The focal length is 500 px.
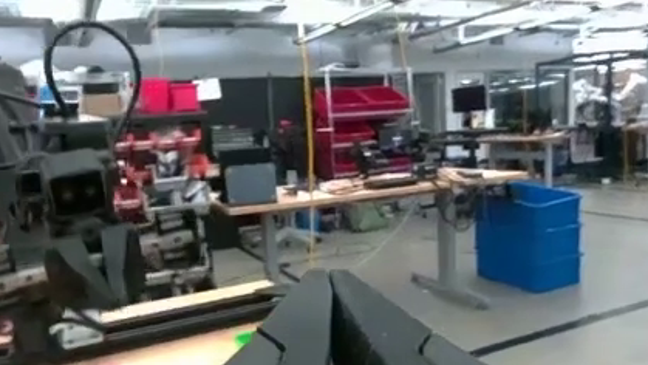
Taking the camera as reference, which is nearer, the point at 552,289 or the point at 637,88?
the point at 552,289

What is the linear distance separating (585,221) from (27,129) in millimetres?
5155

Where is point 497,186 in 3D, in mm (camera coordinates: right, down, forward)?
(1084, 29, 3271)

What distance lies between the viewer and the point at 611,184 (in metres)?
6.14

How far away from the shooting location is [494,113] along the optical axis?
18.610ft

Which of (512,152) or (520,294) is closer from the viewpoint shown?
(520,294)

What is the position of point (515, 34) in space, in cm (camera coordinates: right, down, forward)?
(208.4, -161.4, 575.2)

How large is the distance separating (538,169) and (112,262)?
6.20m

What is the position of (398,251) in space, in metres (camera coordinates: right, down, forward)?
(0.601, 0.572, 4.185)

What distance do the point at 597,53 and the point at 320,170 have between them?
141.73 inches

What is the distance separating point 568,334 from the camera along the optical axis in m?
2.56

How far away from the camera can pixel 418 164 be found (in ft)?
10.45

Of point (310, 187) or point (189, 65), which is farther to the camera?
point (189, 65)

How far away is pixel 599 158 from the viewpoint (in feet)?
19.36

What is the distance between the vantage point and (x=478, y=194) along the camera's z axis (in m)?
3.35

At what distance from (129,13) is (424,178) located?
3.44 metres

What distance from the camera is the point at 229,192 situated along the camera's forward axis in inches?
90.14

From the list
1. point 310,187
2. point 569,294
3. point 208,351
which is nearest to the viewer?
point 208,351

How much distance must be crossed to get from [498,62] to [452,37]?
23.57 inches

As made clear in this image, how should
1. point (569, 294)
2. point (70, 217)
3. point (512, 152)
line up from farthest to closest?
point (512, 152) > point (569, 294) > point (70, 217)

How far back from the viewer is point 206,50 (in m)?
5.05

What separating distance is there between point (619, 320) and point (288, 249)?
2.30 metres

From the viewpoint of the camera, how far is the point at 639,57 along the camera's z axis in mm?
5596
